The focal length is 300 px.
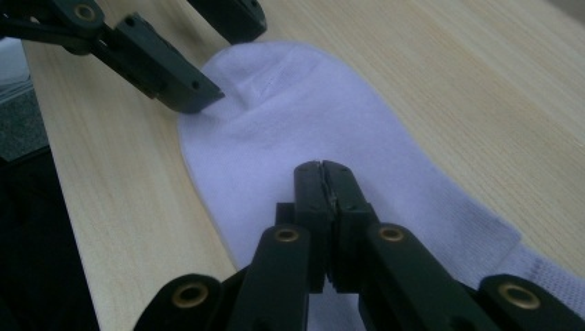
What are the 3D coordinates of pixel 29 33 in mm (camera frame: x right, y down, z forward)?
(-80, -41, 91)

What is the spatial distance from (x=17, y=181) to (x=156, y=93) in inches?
9.47

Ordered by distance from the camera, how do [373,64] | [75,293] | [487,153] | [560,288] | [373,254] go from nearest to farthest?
[373,254]
[560,288]
[487,153]
[373,64]
[75,293]

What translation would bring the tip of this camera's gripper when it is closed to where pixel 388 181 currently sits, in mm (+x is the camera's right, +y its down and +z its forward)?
(30, -2, 6)

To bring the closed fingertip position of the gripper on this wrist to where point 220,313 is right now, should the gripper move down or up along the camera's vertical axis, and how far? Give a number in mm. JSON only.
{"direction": "down", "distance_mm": 18}

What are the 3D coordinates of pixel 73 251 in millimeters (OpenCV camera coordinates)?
(-154, 60, 210)

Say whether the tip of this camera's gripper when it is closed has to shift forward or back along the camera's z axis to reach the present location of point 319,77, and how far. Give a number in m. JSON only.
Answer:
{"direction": "forward", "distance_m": 0.022}

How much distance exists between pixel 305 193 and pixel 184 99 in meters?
0.06

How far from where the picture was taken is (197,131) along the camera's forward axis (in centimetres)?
13.2

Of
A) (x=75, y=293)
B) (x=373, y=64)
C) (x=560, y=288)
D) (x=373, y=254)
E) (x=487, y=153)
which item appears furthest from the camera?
(x=75, y=293)

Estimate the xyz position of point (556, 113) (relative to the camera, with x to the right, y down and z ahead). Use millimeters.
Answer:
(113, -22, 126)

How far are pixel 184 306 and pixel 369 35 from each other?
145 millimetres

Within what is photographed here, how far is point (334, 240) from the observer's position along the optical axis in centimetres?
7.6

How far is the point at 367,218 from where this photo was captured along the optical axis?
7.3 centimetres

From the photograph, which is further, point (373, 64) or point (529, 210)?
point (373, 64)

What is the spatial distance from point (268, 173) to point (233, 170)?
0.073ft

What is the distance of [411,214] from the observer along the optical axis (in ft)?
0.37

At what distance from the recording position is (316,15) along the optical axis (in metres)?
0.16

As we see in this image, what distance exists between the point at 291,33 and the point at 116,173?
0.11 metres

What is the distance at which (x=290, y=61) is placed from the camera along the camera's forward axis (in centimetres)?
13.7

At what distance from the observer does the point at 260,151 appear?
11.3 cm

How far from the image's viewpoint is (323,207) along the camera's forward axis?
0.07 metres

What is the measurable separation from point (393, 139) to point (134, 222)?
111mm

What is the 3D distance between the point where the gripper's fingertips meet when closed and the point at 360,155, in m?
0.02

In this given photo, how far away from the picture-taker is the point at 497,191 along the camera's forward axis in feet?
0.38

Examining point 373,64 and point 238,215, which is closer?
point 238,215
